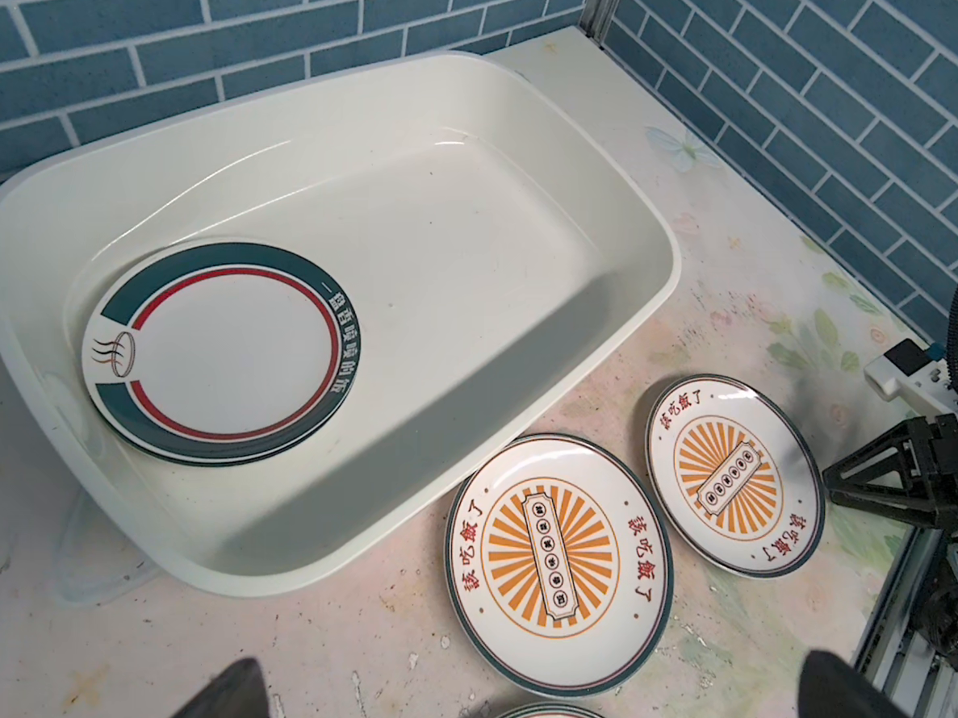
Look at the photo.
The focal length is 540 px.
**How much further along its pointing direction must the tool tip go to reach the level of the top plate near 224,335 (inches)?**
The top plate near 224,335: 12.4 inches.

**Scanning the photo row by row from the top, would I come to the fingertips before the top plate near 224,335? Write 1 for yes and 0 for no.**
0.

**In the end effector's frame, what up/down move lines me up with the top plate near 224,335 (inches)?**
The gripper should go 3.0 inches down.

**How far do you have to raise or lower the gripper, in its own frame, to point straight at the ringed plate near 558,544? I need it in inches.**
Go 8.7 inches down.

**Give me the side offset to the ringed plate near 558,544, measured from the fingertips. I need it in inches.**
1.1 inches right, approximately.

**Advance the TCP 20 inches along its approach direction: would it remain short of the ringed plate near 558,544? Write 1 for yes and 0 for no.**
0

